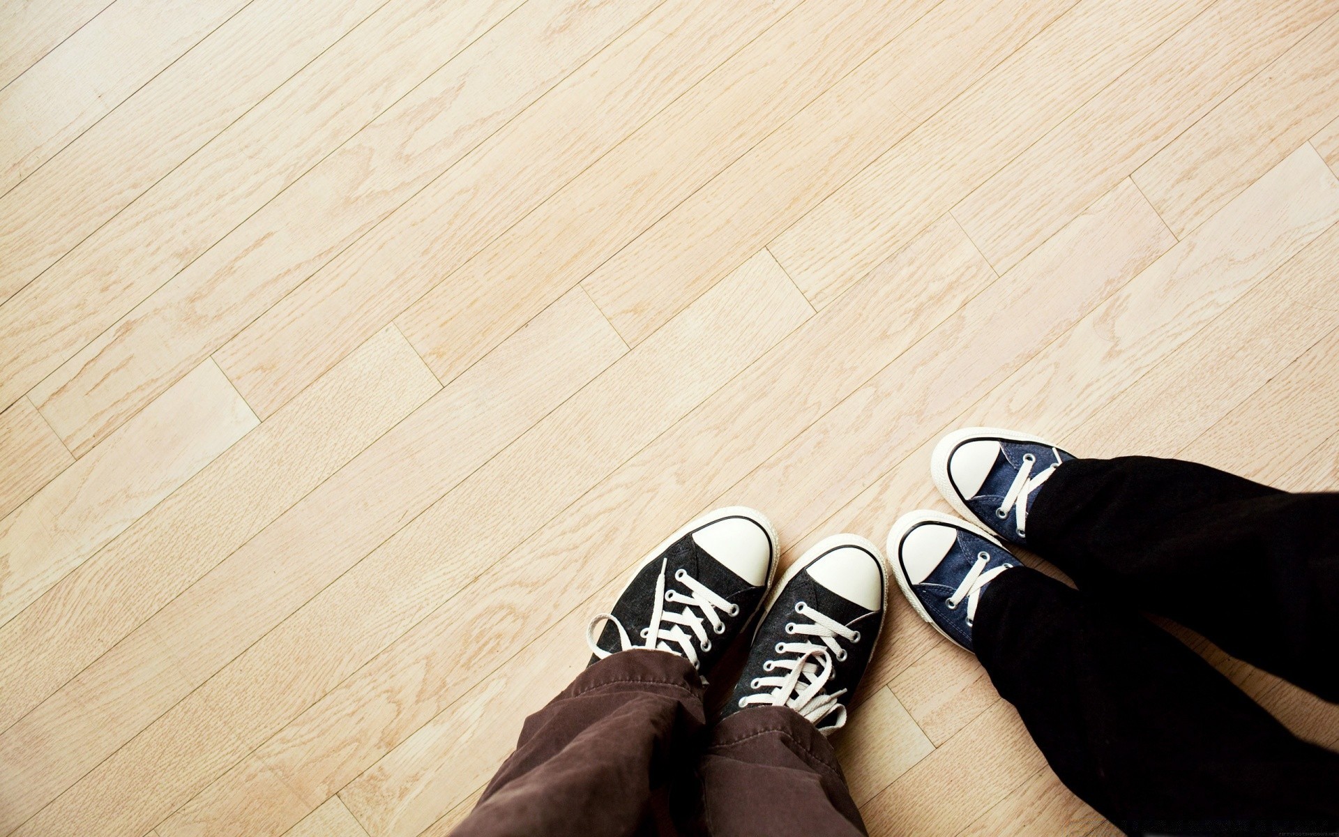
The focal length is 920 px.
measured depth of the brown pant cuff near (637, 672) = 961 mm.
